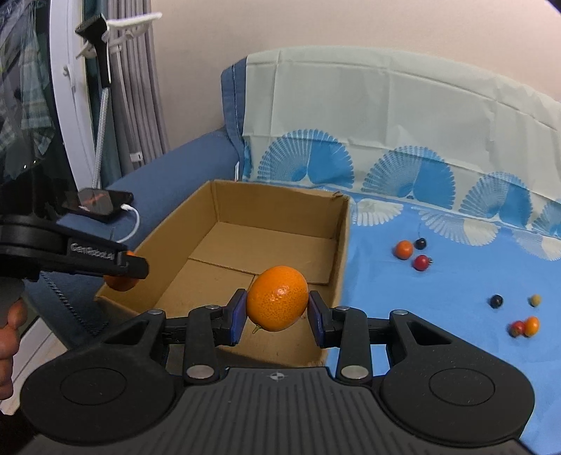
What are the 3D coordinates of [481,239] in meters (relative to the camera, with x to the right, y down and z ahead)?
(0.513, 0.013, 0.518)

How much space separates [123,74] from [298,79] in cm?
65.9

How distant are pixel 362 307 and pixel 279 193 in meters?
0.257

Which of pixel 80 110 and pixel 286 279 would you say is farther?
pixel 80 110

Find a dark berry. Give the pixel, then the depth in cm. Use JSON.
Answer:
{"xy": [496, 301], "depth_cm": 35.9}

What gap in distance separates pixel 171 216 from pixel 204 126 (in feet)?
2.295

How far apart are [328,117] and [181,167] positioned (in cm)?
39.2

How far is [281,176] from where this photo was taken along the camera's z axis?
0.732m

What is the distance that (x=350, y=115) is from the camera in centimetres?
61.4

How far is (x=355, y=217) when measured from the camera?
61.4 cm

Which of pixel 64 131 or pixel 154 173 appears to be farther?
pixel 64 131

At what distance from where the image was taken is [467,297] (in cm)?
39.5

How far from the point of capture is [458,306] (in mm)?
382

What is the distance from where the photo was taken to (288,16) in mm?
632

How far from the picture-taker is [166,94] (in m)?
0.929

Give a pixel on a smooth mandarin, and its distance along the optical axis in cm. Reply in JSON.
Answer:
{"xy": [277, 298], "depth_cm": 12.5}

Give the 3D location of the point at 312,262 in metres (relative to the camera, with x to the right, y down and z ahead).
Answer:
(0.060, 0.050, 0.464)

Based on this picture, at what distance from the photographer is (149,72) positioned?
0.827 metres

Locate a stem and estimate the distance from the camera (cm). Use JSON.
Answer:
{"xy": [431, 260], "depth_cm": 45.8}

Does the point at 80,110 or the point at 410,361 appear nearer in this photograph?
the point at 410,361
